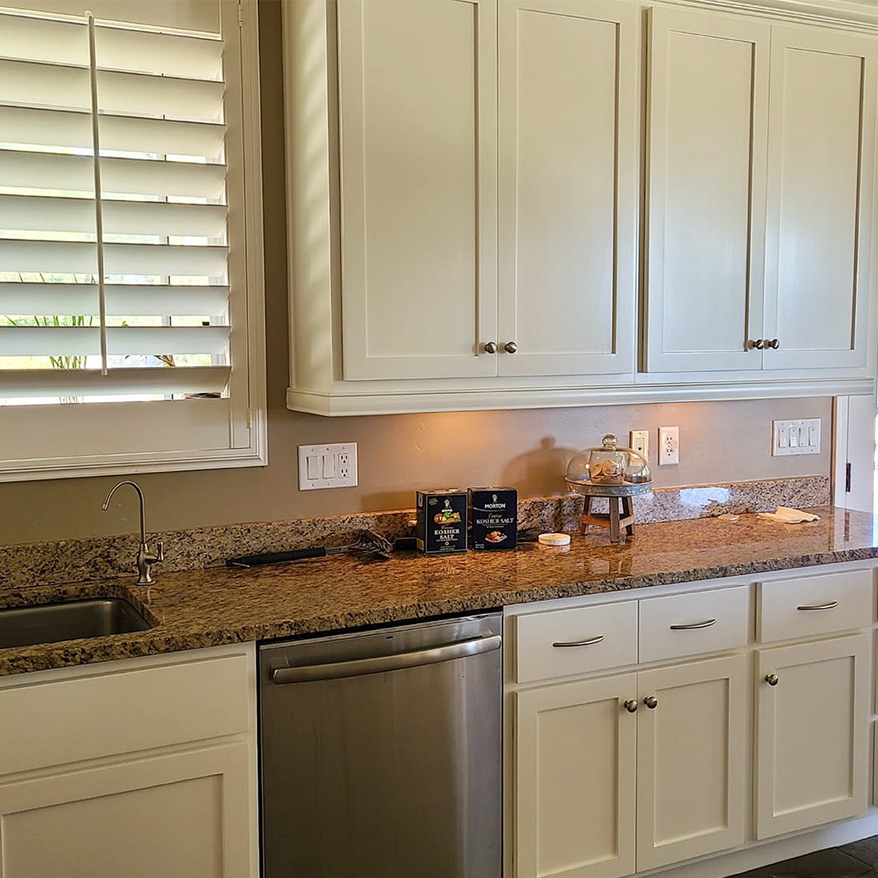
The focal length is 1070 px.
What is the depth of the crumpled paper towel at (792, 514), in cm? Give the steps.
Endpoints: (757, 514), (819, 520)
True size ≈ 19.2 cm
Size in the image = √((819 − 757)² + (520 − 514)²) = 62 px
Distance from the camera = focal length × true size ÷ size in the image = 1070 × 19.2 ÷ 62 = 331.4 cm
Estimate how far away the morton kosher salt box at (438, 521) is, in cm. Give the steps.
Endpoints: (441, 489), (441, 554)
True size ≈ 16.7 cm
Size in the image = 554 − 489 = 65 px
Distance from the camera = focal length × true size ÷ size in the image = 1070 × 16.7 ÷ 65 = 274.9 cm
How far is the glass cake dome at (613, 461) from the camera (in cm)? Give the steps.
Endpoints: (566, 467), (649, 467)
True size ≈ 23.4 cm
Size in the image = 649 − 566 = 83 px
Distance from the camera = focal length × true size ÷ size in the image = 1070 × 23.4 ÷ 83 = 301.7 cm
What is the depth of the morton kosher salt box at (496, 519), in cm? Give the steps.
Endpoints: (493, 487), (493, 550)
True size ≈ 16.8 cm
Size in the image = 550 − 487 = 63 px
Distance from the camera = focal length × true size ÷ size in the image = 1070 × 16.8 ÷ 63 = 285.3 cm
